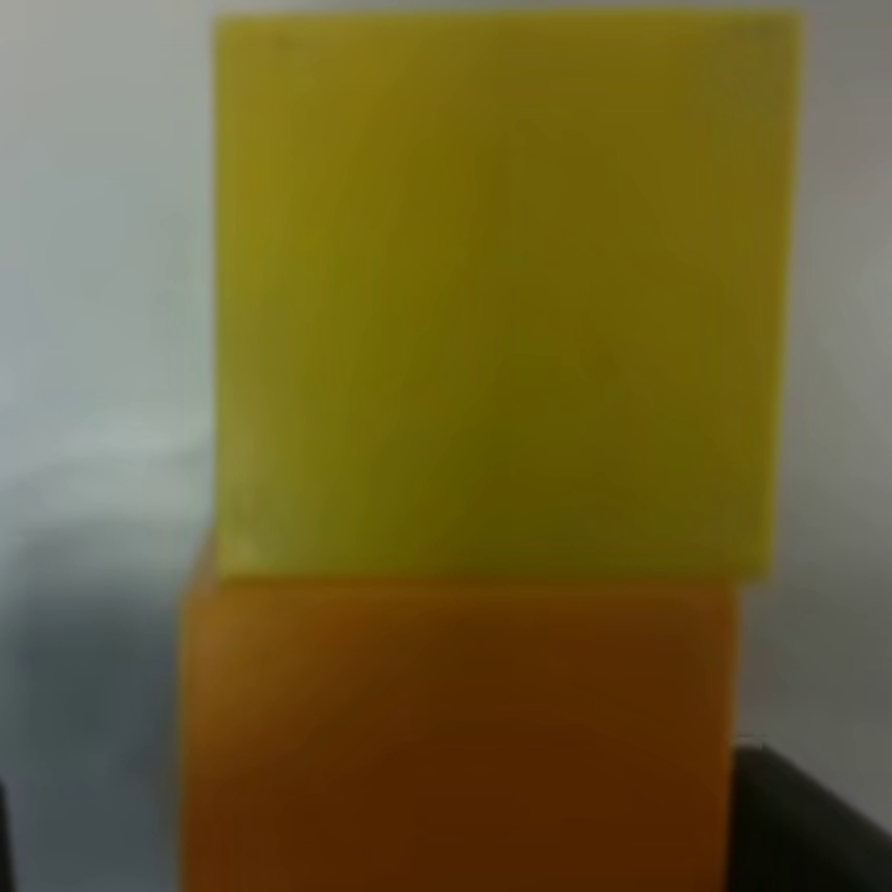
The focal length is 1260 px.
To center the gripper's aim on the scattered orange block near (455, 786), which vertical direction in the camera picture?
Up
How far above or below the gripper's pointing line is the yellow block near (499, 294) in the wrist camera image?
Up: 2.1 inches
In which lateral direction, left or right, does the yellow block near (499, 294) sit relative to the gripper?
Right
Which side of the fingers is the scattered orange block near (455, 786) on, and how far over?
Right: 0.4 inches
